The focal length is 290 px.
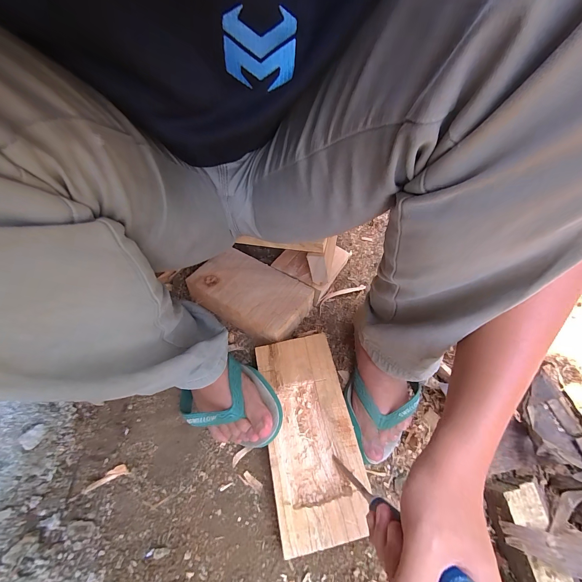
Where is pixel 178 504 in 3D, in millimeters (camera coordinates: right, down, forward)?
(-150, 283, 387)

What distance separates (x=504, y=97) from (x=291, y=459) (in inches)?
16.41

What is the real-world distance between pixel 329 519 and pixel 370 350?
0.693 ft

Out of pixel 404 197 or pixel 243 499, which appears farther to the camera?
pixel 243 499

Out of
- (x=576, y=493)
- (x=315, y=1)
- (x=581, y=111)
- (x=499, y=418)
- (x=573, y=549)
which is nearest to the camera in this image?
(x=581, y=111)

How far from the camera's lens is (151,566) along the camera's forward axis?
1.147 feet

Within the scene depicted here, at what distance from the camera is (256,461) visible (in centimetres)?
42.3

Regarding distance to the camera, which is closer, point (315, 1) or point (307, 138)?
point (315, 1)

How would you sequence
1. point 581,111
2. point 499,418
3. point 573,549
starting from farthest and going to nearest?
point 573,549 > point 499,418 > point 581,111

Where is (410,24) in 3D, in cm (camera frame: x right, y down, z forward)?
(5.5, -12.2, 13.3)

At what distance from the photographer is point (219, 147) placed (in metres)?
0.206

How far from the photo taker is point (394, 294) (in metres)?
0.315

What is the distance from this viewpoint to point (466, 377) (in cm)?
26.5

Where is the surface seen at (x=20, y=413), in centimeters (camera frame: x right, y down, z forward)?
(-40.2, 18.2, 43.3)

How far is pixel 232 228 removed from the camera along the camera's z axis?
1.348ft

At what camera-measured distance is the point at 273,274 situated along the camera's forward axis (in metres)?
0.552

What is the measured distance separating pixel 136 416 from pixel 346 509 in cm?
32.6

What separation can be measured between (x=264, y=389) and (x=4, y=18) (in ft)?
1.282

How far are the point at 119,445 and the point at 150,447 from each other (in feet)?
0.143

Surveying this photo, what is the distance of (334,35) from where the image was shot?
14.7 centimetres

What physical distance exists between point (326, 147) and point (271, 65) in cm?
6.8

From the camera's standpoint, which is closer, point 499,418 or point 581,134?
point 581,134

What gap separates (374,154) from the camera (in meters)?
0.181
